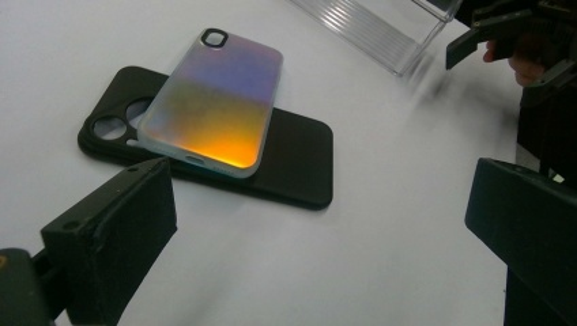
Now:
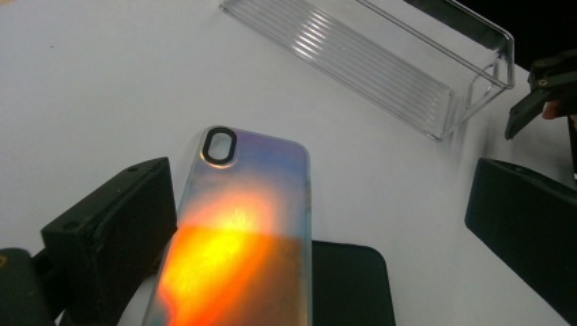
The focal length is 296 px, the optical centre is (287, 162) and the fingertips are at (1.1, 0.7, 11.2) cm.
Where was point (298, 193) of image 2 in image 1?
[269, 80]
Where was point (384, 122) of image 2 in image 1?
[352, 55]
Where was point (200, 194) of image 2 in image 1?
[196, 62]
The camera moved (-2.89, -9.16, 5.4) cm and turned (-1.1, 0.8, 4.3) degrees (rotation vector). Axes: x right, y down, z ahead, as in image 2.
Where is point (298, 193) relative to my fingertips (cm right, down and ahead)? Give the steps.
In image 1: (269, 80)
Lens distortion: small
Without the rotation = (269, 80) rotated by (1.1, -0.8, -4.3) degrees = (258, 76)
Shift in y = 76 − 193 = -117 px
Pixels from centre = 76 − 162 = -86 px
Depth = (focal length × move down − pixels from centre × move ahead) / shift = (296 × (-9.16) − (-86) × 5.4) / (-117) = (-2711.36 − (-464.4)) / (-117) = -2246.96 / (-117) = 19.2 cm
Right of the camera = (x − centre x) × depth / focal length = (298 − 287) × 19.2 / 296 = 0.7 cm
Down from the camera = (y − centre y) × depth / focal length = (193 − 162) × 19.2 / 296 = 2.0 cm
Offset = (right, down, depth) − fingertips = (0.7, 2.0, 19.2) − (1.1, 0.7, 11.2) = (-0.4, 1.3, 8.0) cm
Between the fingers? no
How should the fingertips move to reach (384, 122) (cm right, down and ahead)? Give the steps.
In image 1: (352, 55)
Lens distortion: small
Without the rotation = (352, 55) rotated by (1.1, -0.8, -4.3) degrees = (340, 44)
Shift in y = 44 − 122 = -78 px
Pixels from centre = 44 − 162 = -118 px
Depth = (focal length × move down − pixels from centre × move ahead) / shift = (296 × (-9.16) − (-118) × 5.4) / (-78) = (-2711.36 − (-637.2)) / (-78) = -2074.16 / (-78) = 26.6 cm
Right of the camera = (x − centre x) × depth / focal length = (384 − 287) × 26.6 / 296 = 8.7 cm
Down from the camera = (y − centre y) × depth / focal length = (122 − 162) × 26.6 / 296 = -3.6 cm
Offset = (right, down, depth) − fingertips = (8.7, -3.6, 26.6) − (1.1, 0.7, 11.2) = (7.6, -4.3, 15.4) cm
Between the fingers? no
